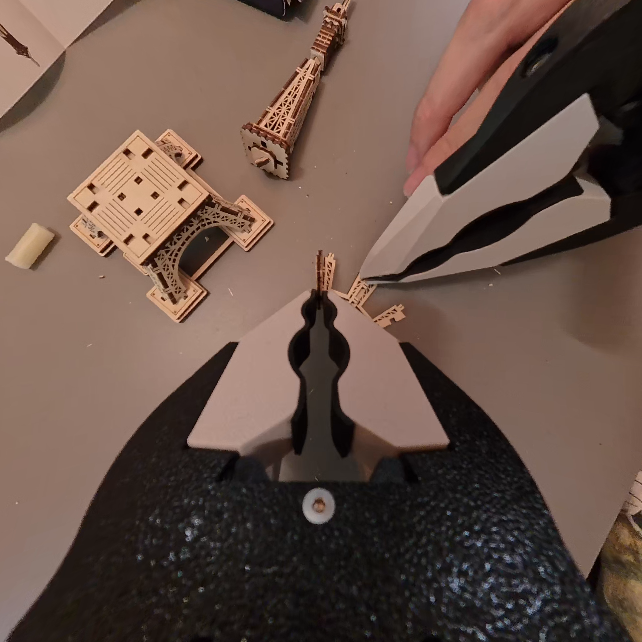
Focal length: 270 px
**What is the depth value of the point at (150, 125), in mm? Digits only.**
165

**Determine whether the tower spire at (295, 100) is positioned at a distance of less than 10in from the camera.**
yep

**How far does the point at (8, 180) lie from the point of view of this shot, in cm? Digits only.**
15.8

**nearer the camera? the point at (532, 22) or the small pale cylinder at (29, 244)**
point at (532, 22)

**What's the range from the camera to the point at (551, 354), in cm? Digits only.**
17.3

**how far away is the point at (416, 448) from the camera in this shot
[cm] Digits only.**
6.4

